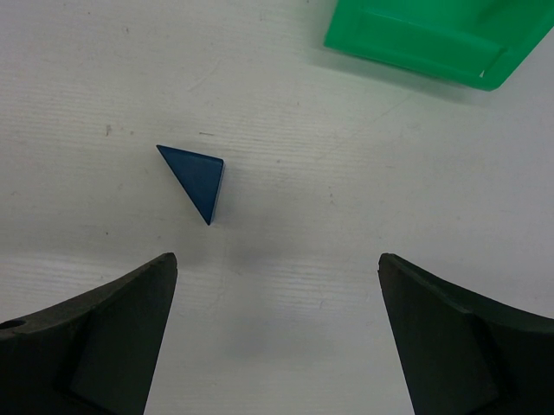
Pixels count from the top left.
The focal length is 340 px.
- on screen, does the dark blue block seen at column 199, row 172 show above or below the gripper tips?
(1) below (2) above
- 2
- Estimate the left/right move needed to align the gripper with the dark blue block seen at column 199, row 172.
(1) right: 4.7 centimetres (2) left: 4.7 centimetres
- 2
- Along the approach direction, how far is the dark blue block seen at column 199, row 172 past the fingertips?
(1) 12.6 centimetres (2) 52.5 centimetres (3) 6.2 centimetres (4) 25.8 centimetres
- 3
